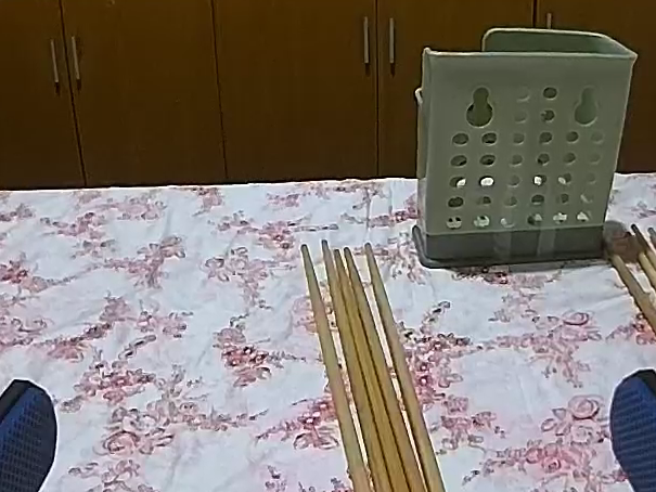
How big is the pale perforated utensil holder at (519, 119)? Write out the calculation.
Real size ≈ 15.8 cm
Edge pixels: (524, 262), (526, 28)
Size in pixels = √((526 - 524)² + (262 - 28)²) = 234 px
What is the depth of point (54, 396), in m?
0.319
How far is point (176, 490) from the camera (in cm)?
26.5
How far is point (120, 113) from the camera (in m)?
1.596
